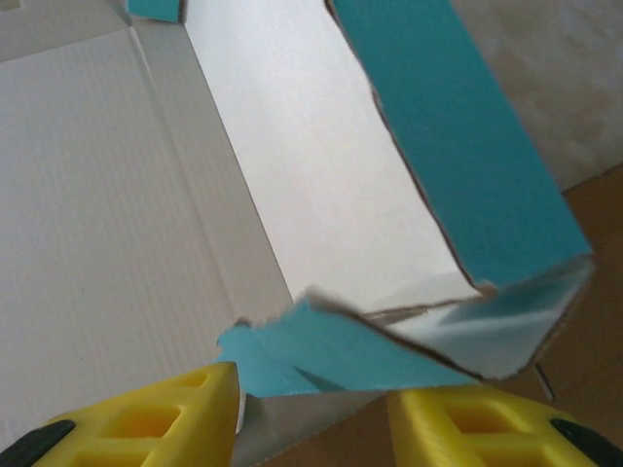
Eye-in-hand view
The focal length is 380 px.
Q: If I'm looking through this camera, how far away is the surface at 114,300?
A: It's 17.3 cm away.
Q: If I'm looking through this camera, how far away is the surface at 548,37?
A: It's 22.8 cm away.
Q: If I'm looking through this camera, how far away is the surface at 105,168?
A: It's 18.8 cm away.
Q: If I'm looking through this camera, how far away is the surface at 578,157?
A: It's 20.8 cm away.
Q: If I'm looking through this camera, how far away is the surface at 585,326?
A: It's 18.2 cm away.
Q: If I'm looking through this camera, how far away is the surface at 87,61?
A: It's 20.3 cm away.
